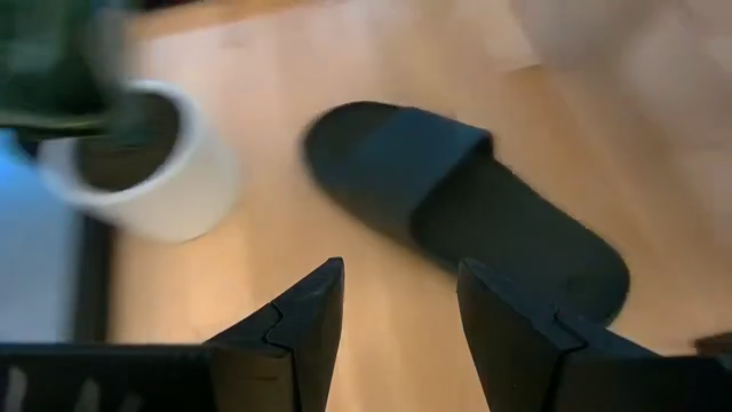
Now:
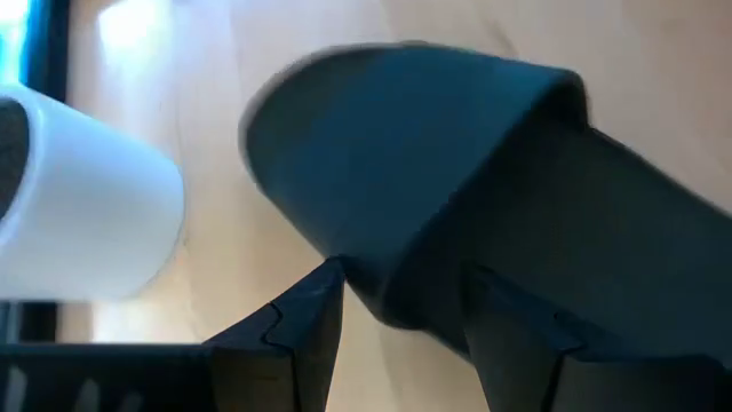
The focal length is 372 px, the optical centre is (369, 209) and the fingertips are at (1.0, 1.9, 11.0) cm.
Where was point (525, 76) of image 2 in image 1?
[467, 131]
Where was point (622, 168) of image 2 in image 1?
[511, 183]
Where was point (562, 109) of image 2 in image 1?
[483, 149]
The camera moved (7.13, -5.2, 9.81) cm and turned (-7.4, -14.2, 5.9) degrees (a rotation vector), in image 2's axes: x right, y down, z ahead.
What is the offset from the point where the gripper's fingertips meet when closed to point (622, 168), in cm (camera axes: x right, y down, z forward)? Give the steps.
Same point in image 1: (511, 183)
Lens distortion: small
With the camera's turn undone = (511, 183) rotated by (7.4, 14.2, -5.9) degrees = (628, 104)
Shift in y = 104 - 168 = -64 px
Pixels from centre = 104 - 209 = -105 px
Depth = (focal length * move down - pixels from centre * move ahead) / shift = (372 * (-5.2) - (-105) * 9.81) / (-64) = (-1934.4 - (-1030.05)) / (-64) = -904.35 / (-64) = 14.1 cm
Right of the camera = (x - centre x) * depth / focal length = (622 - 369) * 14.1 / 372 = 9.6 cm
Down from the camera = (y - centre y) * depth / focal length = (168 - 209) * 14.1 / 372 = -1.6 cm
From the fingertips = (right, down, depth) - fingertips = (9.6, -1.6, 14.1) - (1.0, 1.9, 11.0) = (8.6, -3.5, 3.1) cm
Would closing now pinch that exact spot? no
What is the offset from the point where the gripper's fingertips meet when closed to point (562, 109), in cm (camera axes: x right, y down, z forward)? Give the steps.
Same point in image 1: (483, 149)
Lens distortion: small
With the camera's turn undone = (483, 149) rotated by (7.4, 14.2, -5.9) degrees = (590, 69)
Shift in y = 69 - 109 = -40 px
Pixels from centre = 69 - 209 = -140 px
Depth = (focal length * move down - pixels from centre * move ahead) / shift = (372 * (-5.2) - (-140) * 9.81) / (-40) = (-1934.4 - (-1373.4)) / (-40) = -561 / (-40) = 14.0 cm
Right of the camera = (x - centre x) * depth / focal length = (562 - 369) * 14.0 / 372 = 7.3 cm
Down from the camera = (y - centre y) * depth / focal length = (109 - 209) * 14.0 / 372 = -3.8 cm
From the fingertips = (right, down, depth) - fingertips = (7.3, -3.8, 14.0) - (1.0, 1.9, 11.0) = (6.3, -5.7, 3.0) cm
Would closing now pinch that exact spot? no
